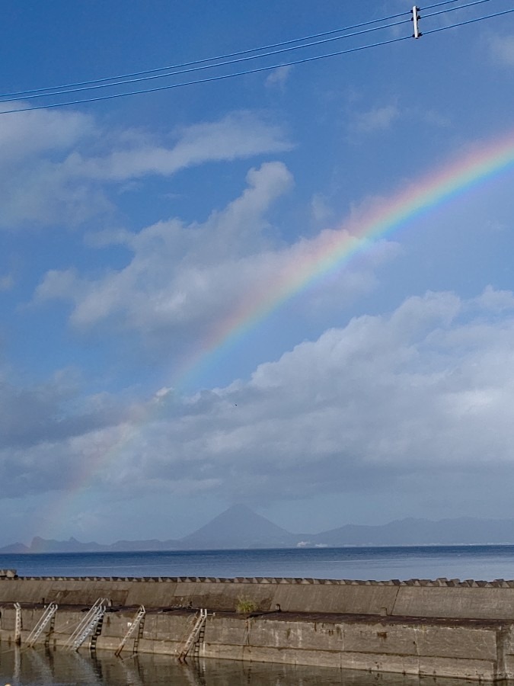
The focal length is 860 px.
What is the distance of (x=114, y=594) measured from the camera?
51.6 meters

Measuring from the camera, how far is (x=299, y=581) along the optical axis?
44656mm

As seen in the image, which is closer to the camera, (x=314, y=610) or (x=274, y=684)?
(x=274, y=684)

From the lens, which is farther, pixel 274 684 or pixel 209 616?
pixel 209 616

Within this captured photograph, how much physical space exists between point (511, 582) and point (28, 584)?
34.1m

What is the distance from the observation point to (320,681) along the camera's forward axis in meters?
34.1

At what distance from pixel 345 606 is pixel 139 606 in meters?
13.5

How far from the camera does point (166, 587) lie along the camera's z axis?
4959cm

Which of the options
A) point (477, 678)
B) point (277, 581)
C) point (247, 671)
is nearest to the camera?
point (477, 678)

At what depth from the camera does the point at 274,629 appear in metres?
38.9

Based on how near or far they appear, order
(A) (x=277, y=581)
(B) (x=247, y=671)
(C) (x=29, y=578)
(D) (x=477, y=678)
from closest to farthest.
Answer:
(D) (x=477, y=678), (B) (x=247, y=671), (A) (x=277, y=581), (C) (x=29, y=578)

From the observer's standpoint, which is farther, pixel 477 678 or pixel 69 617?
pixel 69 617

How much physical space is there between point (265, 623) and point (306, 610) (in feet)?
12.0

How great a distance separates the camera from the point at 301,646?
37.6m

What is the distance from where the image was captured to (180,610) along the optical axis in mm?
45906

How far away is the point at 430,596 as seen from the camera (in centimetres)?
3812

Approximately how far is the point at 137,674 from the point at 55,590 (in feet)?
58.1

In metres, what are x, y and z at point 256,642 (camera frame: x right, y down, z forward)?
(-0.03, 13.58, 39.22)

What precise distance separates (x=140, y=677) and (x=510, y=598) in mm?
16403

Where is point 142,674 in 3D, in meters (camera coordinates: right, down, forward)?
(-5.19, 14.94, 38.97)

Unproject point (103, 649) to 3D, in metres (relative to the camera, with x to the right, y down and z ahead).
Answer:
(-8.06, 16.11, 45.47)

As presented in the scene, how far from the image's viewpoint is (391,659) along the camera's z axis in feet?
113

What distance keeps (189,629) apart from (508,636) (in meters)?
16.7
